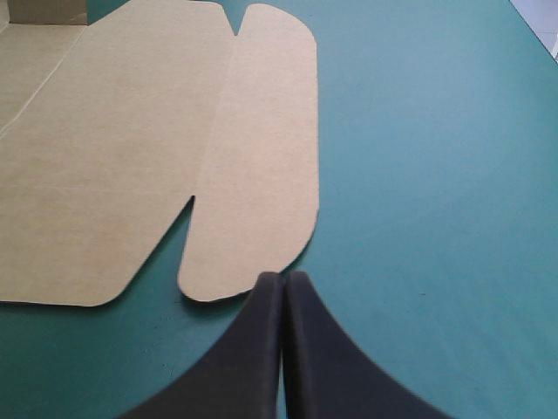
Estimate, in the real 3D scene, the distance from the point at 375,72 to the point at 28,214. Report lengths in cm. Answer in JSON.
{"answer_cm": 38.4}
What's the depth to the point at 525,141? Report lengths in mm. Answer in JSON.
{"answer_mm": 428}
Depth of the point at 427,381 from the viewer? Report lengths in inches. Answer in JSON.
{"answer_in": 10.2}
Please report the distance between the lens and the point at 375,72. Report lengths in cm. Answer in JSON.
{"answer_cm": 50.7}
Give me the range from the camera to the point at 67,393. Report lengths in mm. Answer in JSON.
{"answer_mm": 243}
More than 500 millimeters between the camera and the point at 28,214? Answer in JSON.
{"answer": false}
